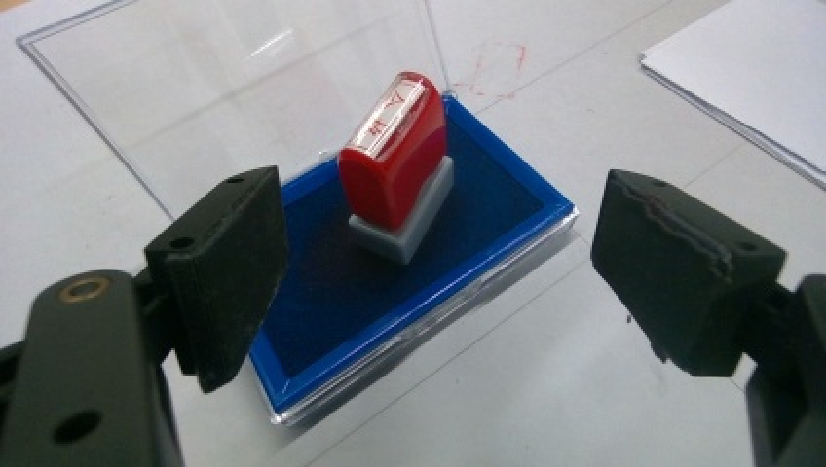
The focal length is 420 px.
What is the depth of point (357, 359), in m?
0.146
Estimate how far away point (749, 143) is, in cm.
19.4
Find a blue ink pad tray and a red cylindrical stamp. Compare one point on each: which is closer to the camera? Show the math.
Blue ink pad tray: pixel (359, 308), depth ≈ 15.5 cm
Red cylindrical stamp: pixel (390, 154), depth ≈ 12.7 cm
Comparison: 12.7 < 15.5
Answer: red cylindrical stamp
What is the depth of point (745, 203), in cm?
17.9
